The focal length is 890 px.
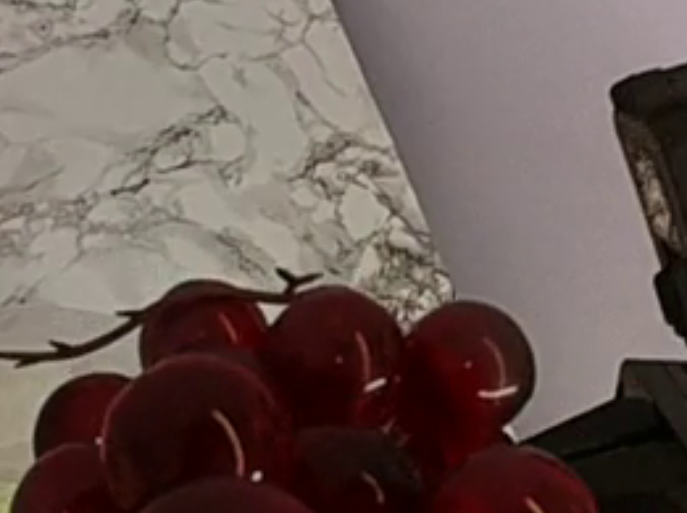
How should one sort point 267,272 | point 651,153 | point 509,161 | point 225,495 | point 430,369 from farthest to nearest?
point 509,161 > point 267,272 > point 651,153 > point 430,369 > point 225,495

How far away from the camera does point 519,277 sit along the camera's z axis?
2.305 feet

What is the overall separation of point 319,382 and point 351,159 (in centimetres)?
56.4

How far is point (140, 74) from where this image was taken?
21.23 inches

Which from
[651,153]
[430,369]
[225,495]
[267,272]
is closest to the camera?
[225,495]

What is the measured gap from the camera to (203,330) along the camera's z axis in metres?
0.12

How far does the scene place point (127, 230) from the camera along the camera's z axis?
1.591ft

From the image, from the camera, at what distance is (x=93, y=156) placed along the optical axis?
0.49 metres

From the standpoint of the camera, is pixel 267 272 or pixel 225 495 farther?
pixel 267 272

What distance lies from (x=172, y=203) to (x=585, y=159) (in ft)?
1.05

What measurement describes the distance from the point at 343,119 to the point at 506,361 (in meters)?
0.57

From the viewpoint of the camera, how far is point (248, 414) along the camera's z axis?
94 mm

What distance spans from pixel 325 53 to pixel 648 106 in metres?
0.57

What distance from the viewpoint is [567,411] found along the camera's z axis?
690mm

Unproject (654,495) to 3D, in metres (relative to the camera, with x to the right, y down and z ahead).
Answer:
(0.059, 0.045, 0.158)

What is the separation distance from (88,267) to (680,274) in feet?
1.18

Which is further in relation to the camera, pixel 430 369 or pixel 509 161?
pixel 509 161

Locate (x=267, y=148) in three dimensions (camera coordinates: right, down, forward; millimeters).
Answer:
(-52, -73, 601)

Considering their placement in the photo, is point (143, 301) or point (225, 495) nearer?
point (225, 495)

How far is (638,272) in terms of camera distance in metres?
0.64

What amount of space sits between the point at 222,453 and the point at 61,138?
41.8 centimetres

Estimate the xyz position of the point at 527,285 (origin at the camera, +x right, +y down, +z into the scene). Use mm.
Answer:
(147, 23, 699)

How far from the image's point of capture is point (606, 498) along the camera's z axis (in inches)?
6.39
